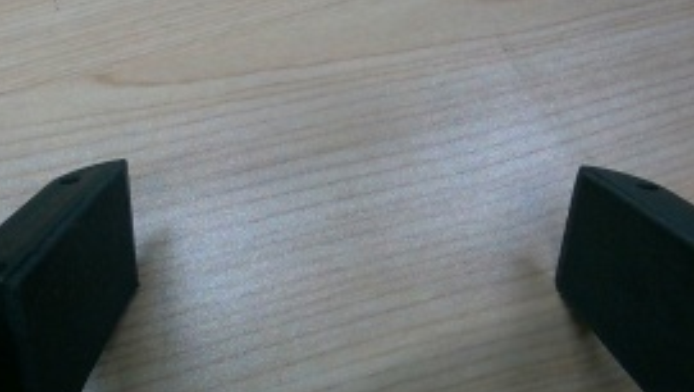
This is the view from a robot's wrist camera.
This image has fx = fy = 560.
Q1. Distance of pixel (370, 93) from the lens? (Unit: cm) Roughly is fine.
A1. about 12 centimeters

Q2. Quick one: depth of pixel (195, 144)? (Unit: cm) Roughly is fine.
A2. about 11 centimeters

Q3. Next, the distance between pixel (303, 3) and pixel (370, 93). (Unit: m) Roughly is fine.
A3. about 0.03 meters

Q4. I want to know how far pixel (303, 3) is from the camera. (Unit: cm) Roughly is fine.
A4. about 13 centimeters

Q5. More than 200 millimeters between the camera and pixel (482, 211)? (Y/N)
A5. N

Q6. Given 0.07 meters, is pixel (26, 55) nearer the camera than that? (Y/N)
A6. N

